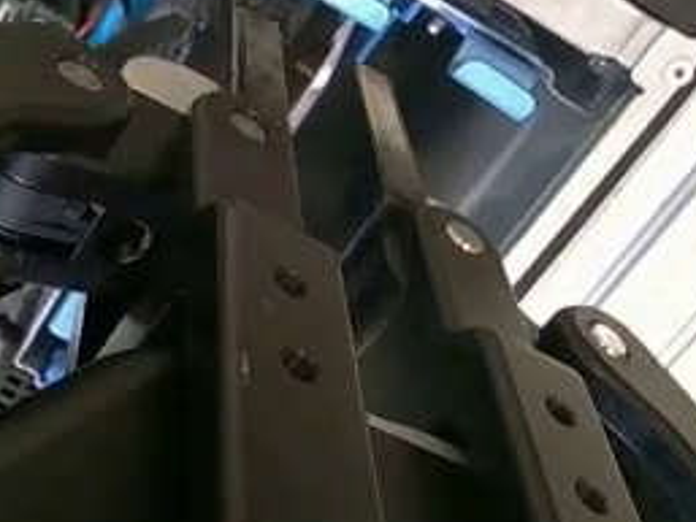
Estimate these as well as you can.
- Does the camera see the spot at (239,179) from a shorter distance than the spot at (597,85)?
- Yep.
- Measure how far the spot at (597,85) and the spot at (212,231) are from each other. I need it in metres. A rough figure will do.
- 0.12 metres.
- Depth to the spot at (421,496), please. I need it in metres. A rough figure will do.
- 0.09 metres.
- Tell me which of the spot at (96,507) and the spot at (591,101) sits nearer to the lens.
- The spot at (96,507).
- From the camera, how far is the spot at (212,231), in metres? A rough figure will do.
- 0.10 metres.
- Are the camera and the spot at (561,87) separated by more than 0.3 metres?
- Nope.
